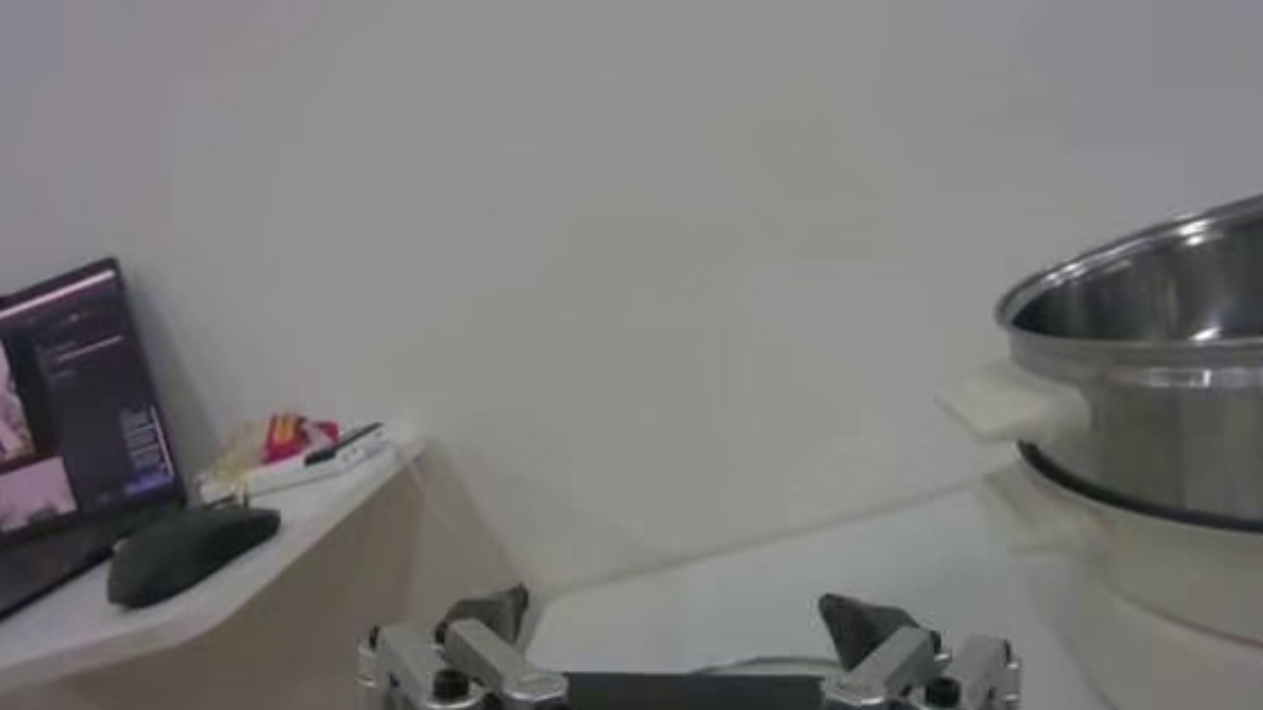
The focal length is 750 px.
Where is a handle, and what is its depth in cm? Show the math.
Position in the image: (1010, 404)
Endpoints: (937, 398), (1087, 405)
Apparent size = sqrt((1087 - 937)^2 + (405 - 398)^2) = 150 px
True size ≈ 7.2 cm
Distance = focal length * true size / apparent size = 750 * 7.2 / 150 = 36.0 cm
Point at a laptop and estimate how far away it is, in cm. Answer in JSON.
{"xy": [46, 461], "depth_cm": 74.7}
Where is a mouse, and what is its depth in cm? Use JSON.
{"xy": [182, 545], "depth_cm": 46.2}
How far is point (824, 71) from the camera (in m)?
0.606
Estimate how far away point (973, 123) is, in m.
0.604
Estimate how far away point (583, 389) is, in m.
0.700
